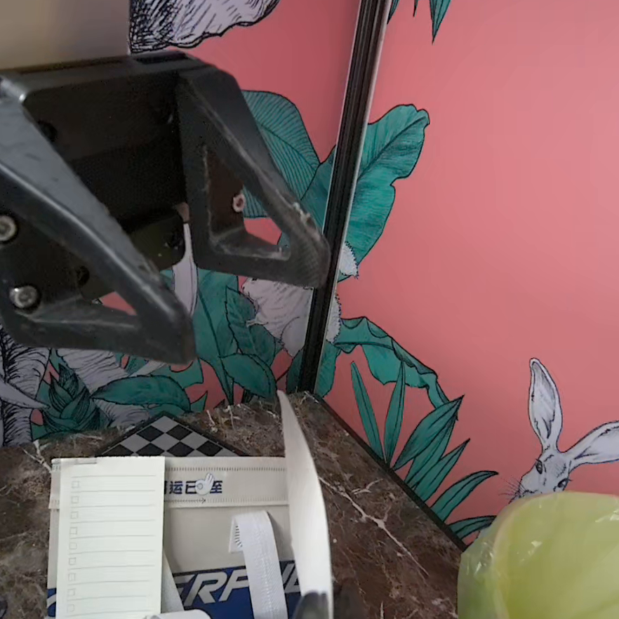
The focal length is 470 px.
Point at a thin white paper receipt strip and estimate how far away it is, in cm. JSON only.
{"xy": [111, 544], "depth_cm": 33.8}
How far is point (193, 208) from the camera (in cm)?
18.4
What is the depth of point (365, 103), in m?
0.842
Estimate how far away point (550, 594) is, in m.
0.399
